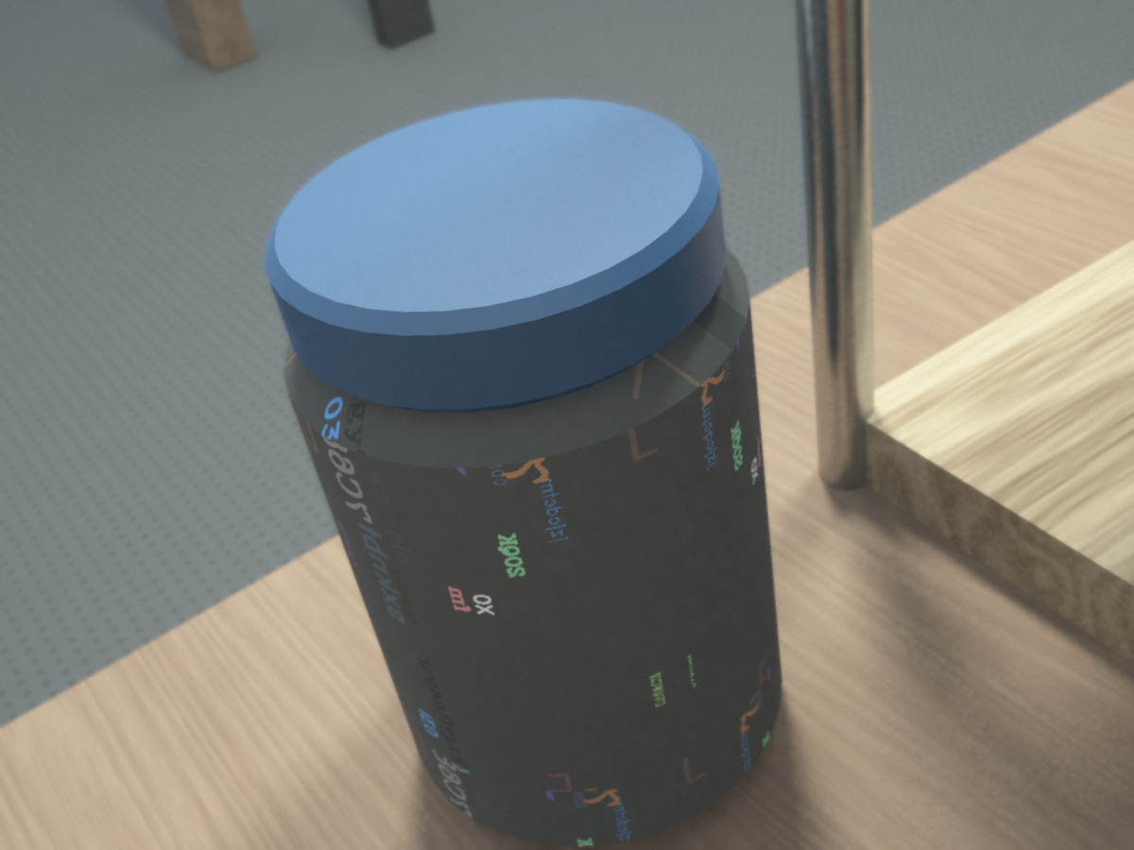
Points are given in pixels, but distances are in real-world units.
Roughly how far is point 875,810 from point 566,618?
0.072 metres

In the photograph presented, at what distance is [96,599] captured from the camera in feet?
4.064

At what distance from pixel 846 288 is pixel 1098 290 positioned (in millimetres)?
79

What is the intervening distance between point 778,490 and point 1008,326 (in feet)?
0.205

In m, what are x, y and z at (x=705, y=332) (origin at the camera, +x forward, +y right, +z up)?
(0.166, 0.018, 0.012)

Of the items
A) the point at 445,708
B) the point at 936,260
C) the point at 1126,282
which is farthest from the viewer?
the point at 936,260

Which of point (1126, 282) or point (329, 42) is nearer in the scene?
point (1126, 282)

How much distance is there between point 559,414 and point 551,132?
4.8 centimetres

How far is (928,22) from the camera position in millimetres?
2026

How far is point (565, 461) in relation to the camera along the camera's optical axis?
157mm

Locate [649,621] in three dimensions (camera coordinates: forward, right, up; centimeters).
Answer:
(17.7, 1.2, -2.8)

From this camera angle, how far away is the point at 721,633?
188 millimetres

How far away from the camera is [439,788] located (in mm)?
217

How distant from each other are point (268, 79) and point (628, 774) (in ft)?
7.462

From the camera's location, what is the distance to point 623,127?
0.590ft

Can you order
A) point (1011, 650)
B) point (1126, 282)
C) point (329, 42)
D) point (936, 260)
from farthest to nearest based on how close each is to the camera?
point (329, 42), point (936, 260), point (1126, 282), point (1011, 650)

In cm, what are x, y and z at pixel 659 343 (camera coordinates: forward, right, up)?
(15.8, 1.1, 1.0)

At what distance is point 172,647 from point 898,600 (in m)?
0.148

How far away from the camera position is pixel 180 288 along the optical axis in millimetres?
1718

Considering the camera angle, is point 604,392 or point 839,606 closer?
point 604,392

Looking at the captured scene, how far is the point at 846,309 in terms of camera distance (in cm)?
24.2

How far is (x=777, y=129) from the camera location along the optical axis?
5.936ft
